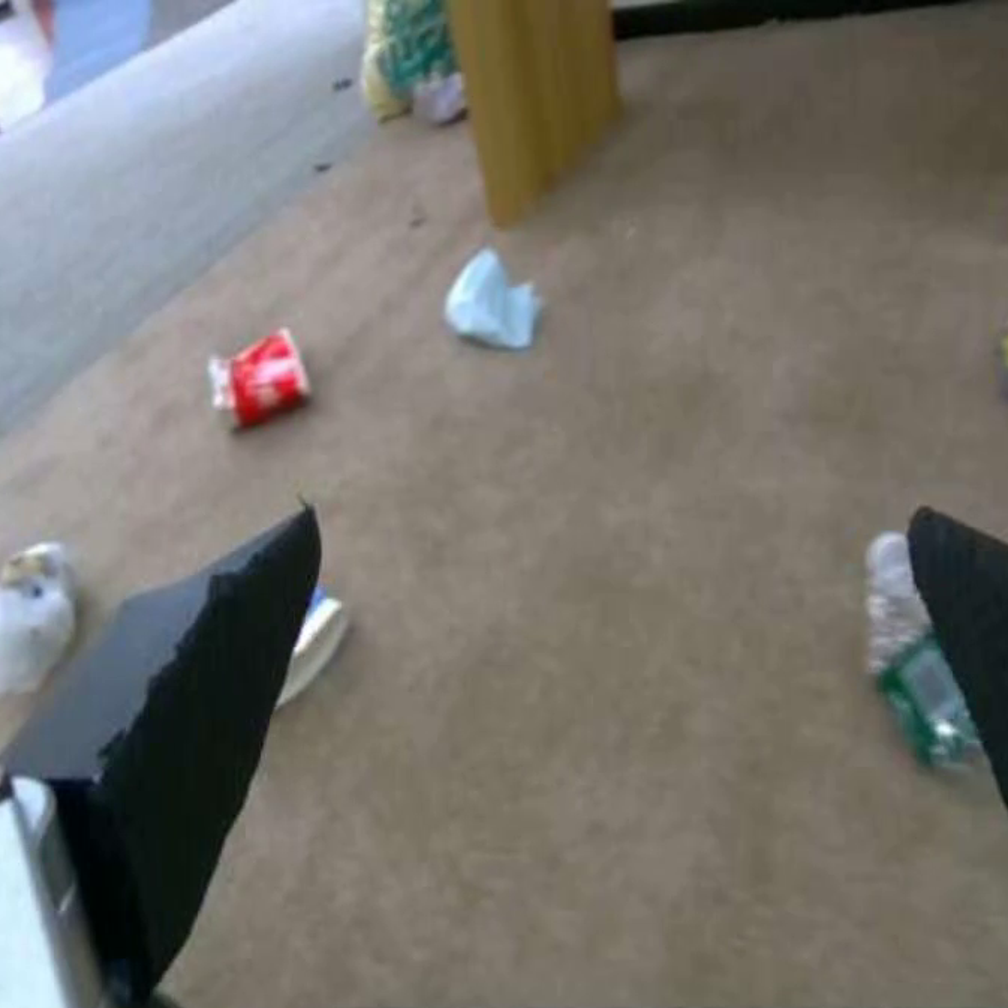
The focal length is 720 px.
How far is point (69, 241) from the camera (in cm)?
164.3
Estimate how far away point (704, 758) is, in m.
0.477
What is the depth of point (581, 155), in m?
1.188
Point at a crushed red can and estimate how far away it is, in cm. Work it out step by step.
Location: (259, 384)
Endpoints: (213, 400), (301, 363)
Apparent span = √((301 - 213)² + (400 - 363)²) = 95 px
Actual span ≈ 10.9 cm
Distance = focal length · actual span / apparent span = 720 · 10.9 / 95 = 82.6 cm
